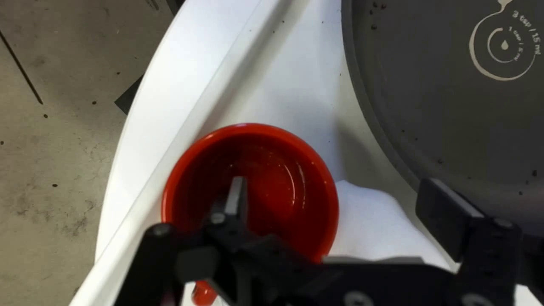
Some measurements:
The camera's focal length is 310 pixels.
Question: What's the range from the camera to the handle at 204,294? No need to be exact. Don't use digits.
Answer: One hundred sixty-eight millimetres

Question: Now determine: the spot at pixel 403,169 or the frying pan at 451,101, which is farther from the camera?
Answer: The frying pan at 451,101

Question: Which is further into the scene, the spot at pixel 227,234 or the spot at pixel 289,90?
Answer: The spot at pixel 289,90

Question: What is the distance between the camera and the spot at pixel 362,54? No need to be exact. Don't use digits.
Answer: Two hundred forty millimetres

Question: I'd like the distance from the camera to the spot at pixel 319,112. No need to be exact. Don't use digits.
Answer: Two hundred forty-eight millimetres

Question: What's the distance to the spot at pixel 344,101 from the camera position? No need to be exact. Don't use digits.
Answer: Two hundred forty-nine millimetres

